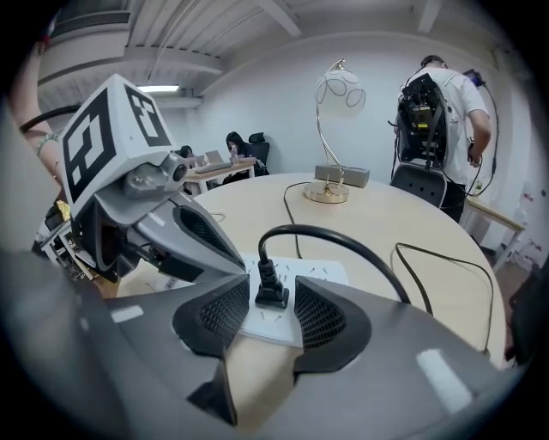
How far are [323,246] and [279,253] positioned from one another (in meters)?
0.08

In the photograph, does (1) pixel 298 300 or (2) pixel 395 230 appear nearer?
(1) pixel 298 300

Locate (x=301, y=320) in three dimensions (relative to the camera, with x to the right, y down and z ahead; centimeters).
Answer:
(2.3, 9.1, 9.6)

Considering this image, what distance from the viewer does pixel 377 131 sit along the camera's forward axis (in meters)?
1.05

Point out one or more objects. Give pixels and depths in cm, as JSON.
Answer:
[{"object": "black plug", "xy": [272, 291], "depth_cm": 11.1}]

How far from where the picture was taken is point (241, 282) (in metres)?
0.09

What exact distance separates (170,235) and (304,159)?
1863mm

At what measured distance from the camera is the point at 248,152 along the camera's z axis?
1.57 meters

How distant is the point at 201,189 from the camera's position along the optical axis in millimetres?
1035

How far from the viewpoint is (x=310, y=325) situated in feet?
0.27

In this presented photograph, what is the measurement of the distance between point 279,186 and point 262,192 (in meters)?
0.08

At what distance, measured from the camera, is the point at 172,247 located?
70 millimetres

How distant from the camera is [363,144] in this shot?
3.959 feet

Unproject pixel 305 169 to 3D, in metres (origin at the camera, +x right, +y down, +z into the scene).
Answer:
(0.426, -0.669, 1.737)

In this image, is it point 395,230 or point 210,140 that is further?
point 210,140

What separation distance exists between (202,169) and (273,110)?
1405mm

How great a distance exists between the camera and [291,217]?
295 mm

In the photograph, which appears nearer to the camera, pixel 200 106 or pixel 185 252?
pixel 185 252
